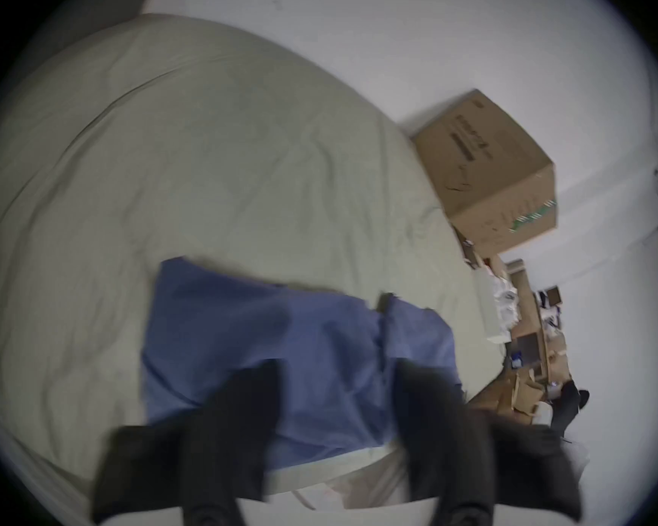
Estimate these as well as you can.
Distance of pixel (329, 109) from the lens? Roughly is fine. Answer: The camera is 47 centimetres from pixel (329, 109).
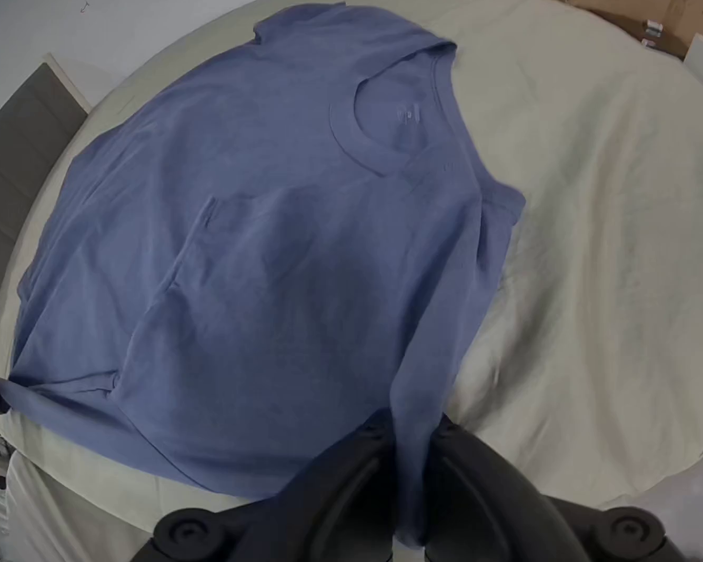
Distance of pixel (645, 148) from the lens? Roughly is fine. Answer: The camera is 13 centimetres from pixel (645, 148).
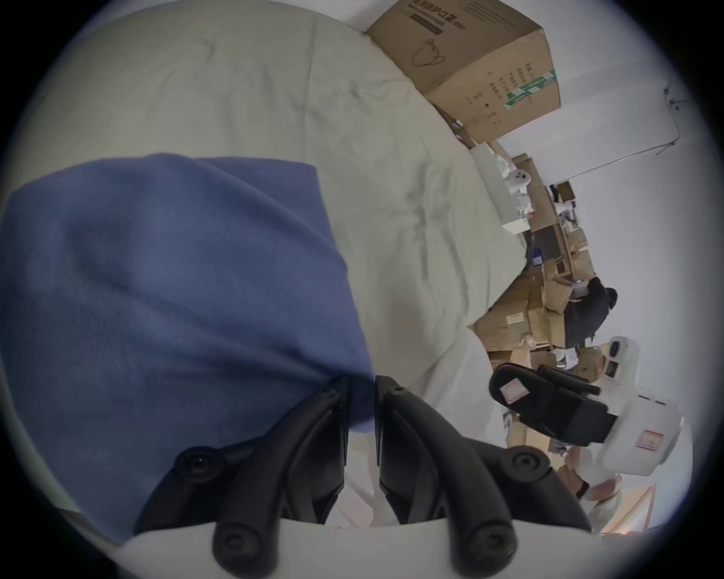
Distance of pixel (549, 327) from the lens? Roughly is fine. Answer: The camera is 81 centimetres from pixel (549, 327).
